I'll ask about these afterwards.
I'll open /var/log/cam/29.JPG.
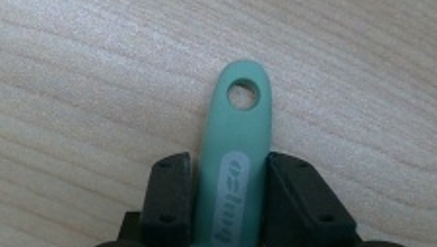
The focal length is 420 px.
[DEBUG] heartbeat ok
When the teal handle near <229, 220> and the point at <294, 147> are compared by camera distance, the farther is the point at <294, 147>.
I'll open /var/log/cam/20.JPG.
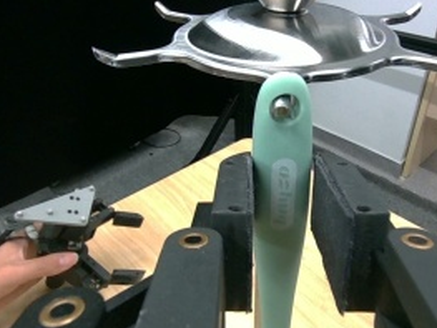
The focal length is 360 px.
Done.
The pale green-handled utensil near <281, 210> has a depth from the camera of 11.4 cm.
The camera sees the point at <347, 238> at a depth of 7.4 cm.
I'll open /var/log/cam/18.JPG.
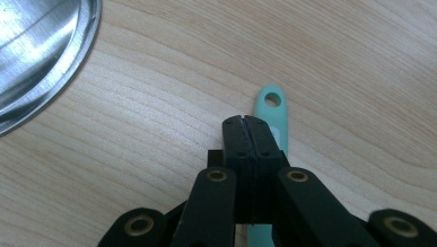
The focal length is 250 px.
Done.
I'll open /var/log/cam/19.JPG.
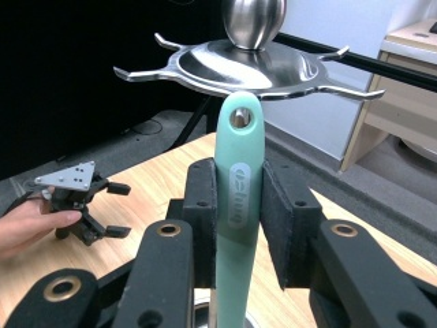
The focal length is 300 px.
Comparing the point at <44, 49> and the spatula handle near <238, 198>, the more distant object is the point at <44, 49>.
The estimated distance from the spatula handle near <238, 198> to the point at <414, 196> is 178.9 cm.
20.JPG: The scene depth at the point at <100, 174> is 182.7 cm.
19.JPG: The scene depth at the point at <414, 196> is 156.8 cm.
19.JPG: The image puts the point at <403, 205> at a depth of 150.8 cm.
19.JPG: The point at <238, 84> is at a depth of 13.5 cm.
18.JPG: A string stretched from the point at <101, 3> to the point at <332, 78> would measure 13.1 cm.
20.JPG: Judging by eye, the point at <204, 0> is 170.4 cm from the camera.
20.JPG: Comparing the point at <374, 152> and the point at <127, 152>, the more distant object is the point at <127, 152>.
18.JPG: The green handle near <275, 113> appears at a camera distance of 11.7 cm.
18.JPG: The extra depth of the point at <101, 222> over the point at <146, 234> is 5.3 cm.
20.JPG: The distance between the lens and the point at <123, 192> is 169.6 cm.
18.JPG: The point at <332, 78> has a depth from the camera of 13.1 cm.
